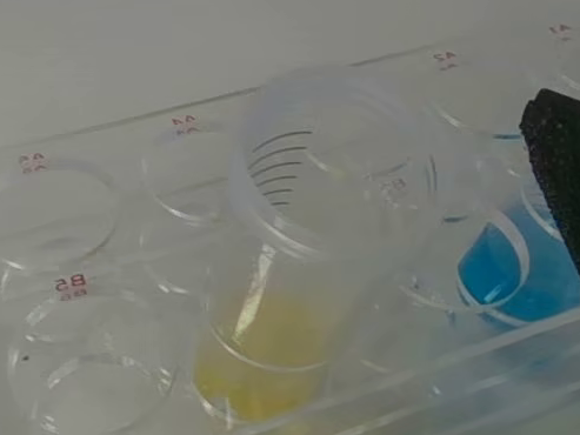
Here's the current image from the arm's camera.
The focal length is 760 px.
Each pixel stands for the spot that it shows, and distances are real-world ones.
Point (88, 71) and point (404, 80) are 129 millimetres apart.
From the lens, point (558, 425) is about 226 millimetres away.
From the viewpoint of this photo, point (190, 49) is 316 millimetres away.
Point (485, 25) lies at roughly 346 millimetres from the camera.
